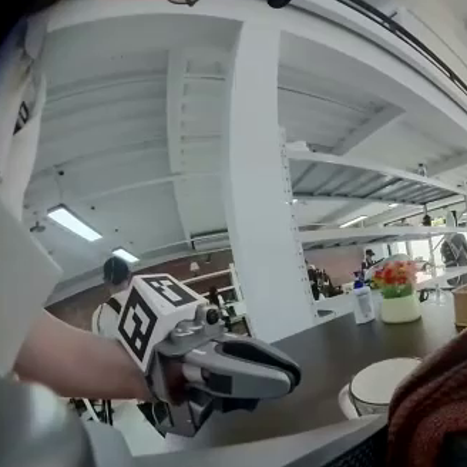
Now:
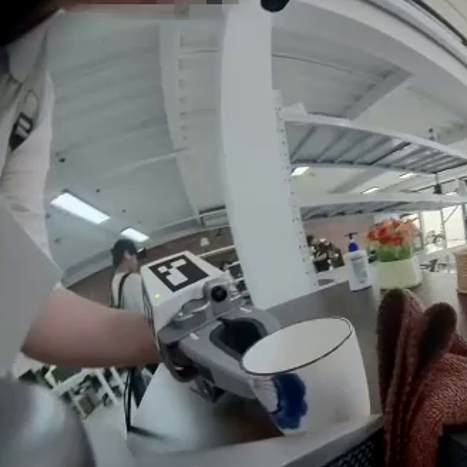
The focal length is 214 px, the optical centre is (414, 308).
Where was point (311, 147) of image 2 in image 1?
[309, 181]
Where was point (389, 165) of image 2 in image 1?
[381, 198]
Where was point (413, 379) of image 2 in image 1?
moved
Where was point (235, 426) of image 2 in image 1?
hidden
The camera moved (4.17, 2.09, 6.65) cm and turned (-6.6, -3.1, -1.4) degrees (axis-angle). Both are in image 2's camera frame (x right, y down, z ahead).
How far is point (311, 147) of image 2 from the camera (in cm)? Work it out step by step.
Same point in image 1: (309, 181)
Lens distortion: too large to triangulate
Depth by eye ≈ 117.4 cm
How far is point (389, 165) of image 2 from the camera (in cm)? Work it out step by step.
Same point in image 1: (381, 198)
Lens distortion: too large to triangulate
Depth by eye ≈ 198.6 cm
